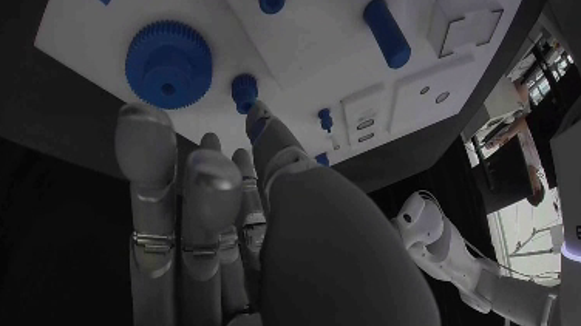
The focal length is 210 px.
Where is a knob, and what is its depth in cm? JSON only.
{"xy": [169, 67], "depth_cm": 10.5}
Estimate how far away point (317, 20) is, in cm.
11.3
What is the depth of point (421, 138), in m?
0.371
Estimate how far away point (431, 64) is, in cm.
18.2
